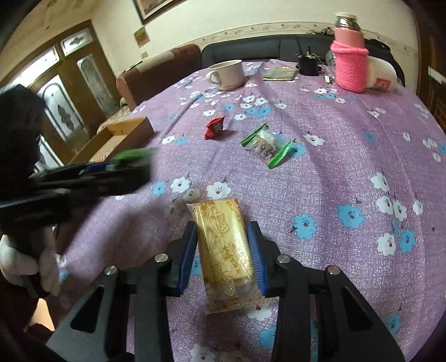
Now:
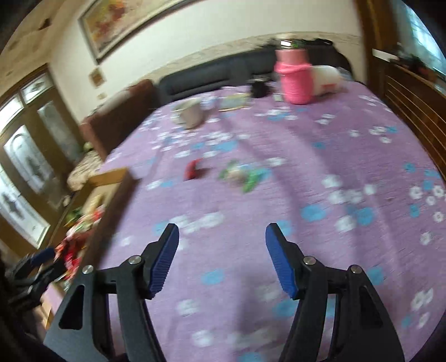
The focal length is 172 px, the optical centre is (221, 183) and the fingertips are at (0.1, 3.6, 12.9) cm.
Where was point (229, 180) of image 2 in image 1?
[251, 149]
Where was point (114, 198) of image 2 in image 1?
[120, 146]
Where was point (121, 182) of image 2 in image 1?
[132, 131]
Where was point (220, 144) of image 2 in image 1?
[253, 109]
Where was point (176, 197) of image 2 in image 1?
[187, 157]
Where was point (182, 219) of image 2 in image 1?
[184, 183]
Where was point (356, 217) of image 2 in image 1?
[398, 239]
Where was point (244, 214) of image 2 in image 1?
[259, 194]
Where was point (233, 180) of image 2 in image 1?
[257, 149]
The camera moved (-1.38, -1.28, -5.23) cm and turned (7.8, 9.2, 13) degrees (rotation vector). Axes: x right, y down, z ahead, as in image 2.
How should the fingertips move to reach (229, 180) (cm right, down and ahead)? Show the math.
Match in image 1: (251, 149)
Lens distortion: too large to triangulate
Depth by eye ≈ 25.6 cm
Right of the camera = (x − centre x) × depth / focal length = (229 − 221) × 25.6 / 172 = 1.2 cm
Down from the camera = (y − centre y) × depth / focal length = (180 − 183) × 25.6 / 172 = -0.4 cm
Offset = (right, down, depth) − fingertips = (1.2, -0.4, 25.6) − (0.1, 3.6, 12.9) = (1.1, -4.0, 12.7) cm
Between the fingers? no
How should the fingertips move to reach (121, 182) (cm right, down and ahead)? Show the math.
Match in image 1: (132, 131)
Lens distortion: significant, but it mostly cancels in the depth
Without the rotation = (132, 131) rotated by (-7.8, -9.2, -13) degrees = (89, 177)
Parallax in x = 89 − 121 = -32 px
Pixels from centre = 89 − 221 = -132 px
Depth = (focal length × move right − pixels from centre × move ahead) / parallax = (172 × (-1.38) − (-132) × (-5.23)) / (-32) = (-237.36 − 690.36) / (-32) = -927.72 / (-32) = 29.0 cm
Right of the camera ≈ -19.2 cm
Down from the camera ≈ -0.3 cm
Offset = (right, down, depth) − fingertips = (-19.2, -0.3, 29.0) − (0.1, 3.6, 12.9) = (-19.3, -3.9, 16.1) cm
Between the fingers? no
